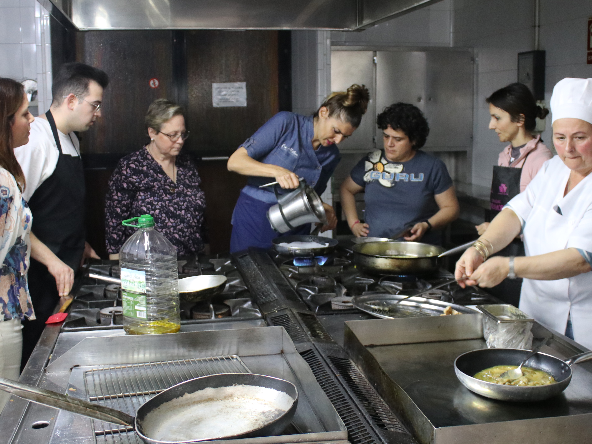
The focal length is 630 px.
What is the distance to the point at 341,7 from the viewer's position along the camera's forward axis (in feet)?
9.83

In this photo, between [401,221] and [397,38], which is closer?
[401,221]

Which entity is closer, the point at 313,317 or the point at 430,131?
the point at 313,317

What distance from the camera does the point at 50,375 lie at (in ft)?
4.94

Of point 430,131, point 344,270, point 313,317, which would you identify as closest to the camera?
point 313,317

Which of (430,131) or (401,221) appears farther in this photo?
(430,131)

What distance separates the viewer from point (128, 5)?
2920 mm

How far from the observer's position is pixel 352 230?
12.1ft

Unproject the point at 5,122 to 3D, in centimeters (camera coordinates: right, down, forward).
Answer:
(-94, -32, 203)

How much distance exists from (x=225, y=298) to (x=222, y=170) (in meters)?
3.55

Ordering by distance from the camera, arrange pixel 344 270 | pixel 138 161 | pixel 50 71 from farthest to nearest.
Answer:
pixel 50 71, pixel 138 161, pixel 344 270

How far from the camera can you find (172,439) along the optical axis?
3.88 feet

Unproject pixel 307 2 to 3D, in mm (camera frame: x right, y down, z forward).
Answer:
(53, -1033, 2981)

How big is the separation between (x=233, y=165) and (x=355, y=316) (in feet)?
4.86

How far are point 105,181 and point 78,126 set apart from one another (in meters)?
2.65

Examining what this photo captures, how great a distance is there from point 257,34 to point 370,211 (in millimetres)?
2576

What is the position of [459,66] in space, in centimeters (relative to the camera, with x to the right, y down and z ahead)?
(149, -141, 579)

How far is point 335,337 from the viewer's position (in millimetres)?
1795

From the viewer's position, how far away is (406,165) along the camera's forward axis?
139 inches

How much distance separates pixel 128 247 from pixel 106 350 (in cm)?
36

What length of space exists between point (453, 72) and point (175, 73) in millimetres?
2491

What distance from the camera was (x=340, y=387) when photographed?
4.58ft

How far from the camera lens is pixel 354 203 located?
13.1ft
